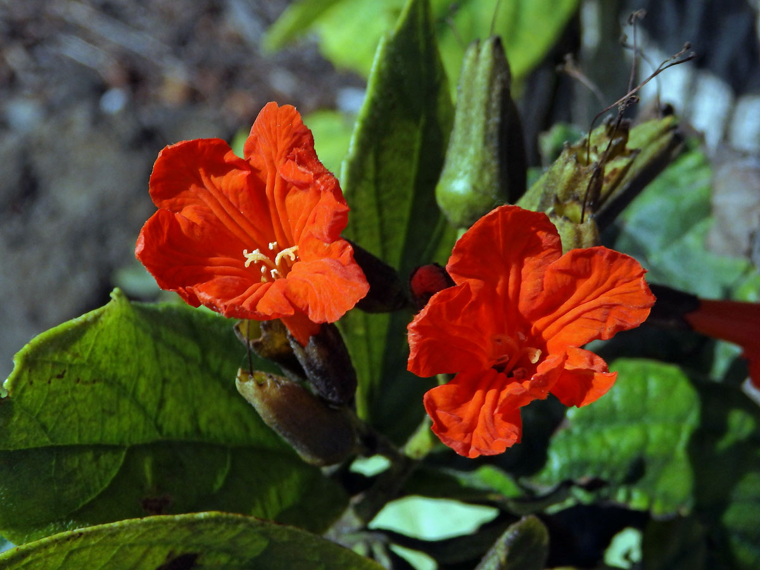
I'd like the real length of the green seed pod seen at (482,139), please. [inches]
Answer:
1.2 in.
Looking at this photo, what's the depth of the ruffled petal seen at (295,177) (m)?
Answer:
0.166 m.
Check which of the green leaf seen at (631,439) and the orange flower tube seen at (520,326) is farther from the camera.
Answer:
The green leaf.
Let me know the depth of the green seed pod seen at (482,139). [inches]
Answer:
7.3 in.
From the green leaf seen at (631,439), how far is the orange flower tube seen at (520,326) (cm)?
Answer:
5.7 cm.
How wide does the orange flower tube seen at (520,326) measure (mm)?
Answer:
33 mm.
